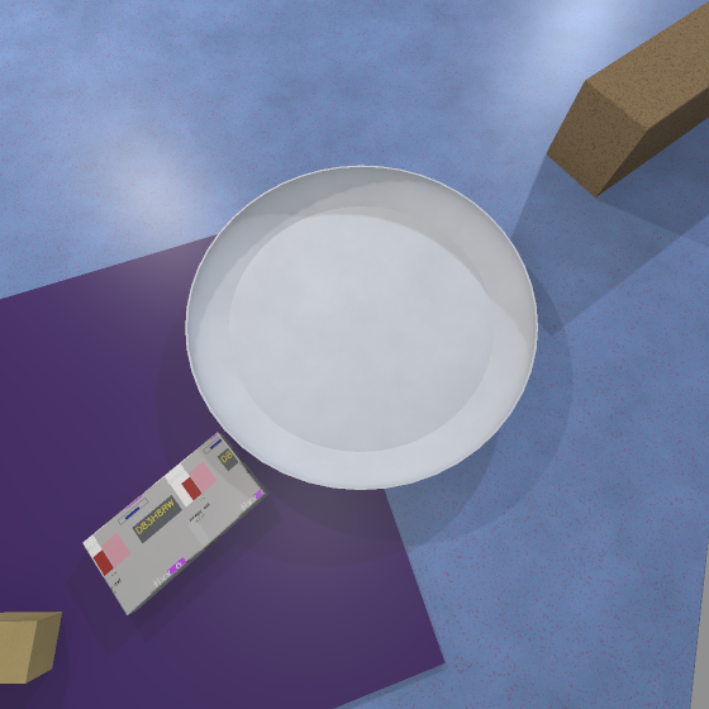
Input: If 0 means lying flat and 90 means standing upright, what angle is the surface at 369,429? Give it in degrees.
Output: about 0°
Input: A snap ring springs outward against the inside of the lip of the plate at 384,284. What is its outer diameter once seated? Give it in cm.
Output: about 25 cm
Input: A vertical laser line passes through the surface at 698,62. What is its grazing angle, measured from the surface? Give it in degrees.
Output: about 90°
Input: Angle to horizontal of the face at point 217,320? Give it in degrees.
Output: about 27°
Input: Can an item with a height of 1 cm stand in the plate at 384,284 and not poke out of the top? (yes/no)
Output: yes
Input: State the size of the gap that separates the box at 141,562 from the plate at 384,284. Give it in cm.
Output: about 1 cm
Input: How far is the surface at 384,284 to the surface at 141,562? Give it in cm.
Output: about 26 cm
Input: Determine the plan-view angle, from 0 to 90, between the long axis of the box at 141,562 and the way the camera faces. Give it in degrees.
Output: about 52°
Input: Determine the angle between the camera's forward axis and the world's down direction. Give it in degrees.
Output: about 19°
